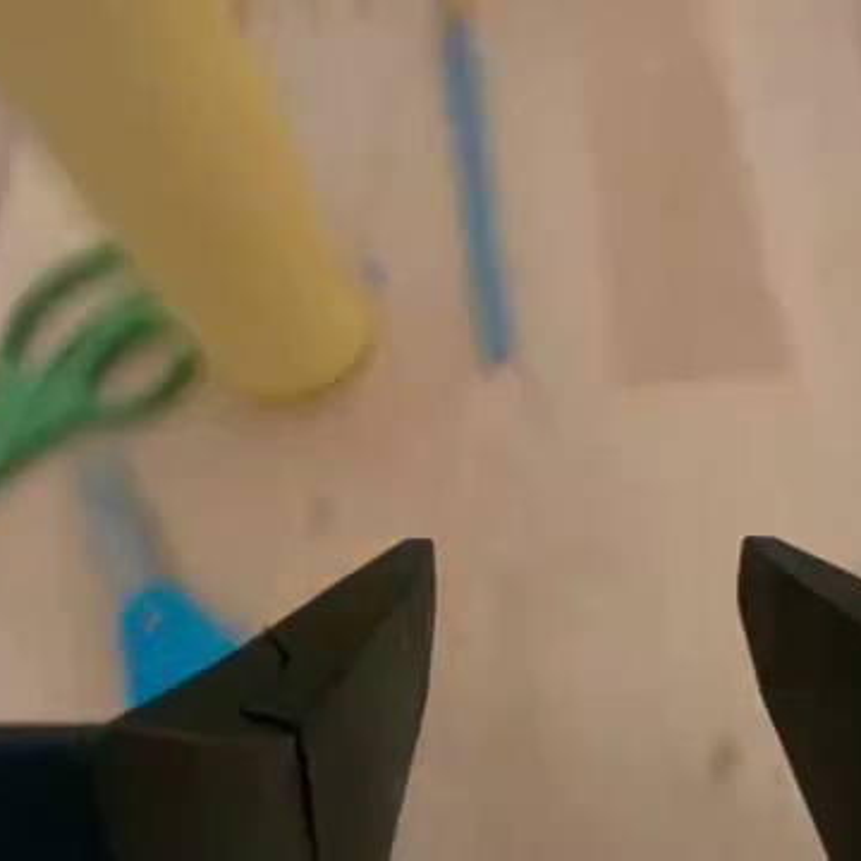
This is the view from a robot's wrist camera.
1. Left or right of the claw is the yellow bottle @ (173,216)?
From what I can see, left.
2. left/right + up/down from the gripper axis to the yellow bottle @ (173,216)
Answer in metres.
Aligning the claw with the yellow bottle @ (173,216) in the tool frame takes 0.077 metres left and 0.043 metres up.
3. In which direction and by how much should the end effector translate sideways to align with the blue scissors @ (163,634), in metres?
0.095 metres left to line up with the blue scissors @ (163,634).
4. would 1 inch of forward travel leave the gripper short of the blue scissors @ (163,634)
Yes.
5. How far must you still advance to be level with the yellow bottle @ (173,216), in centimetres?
6.0 centimetres or so.
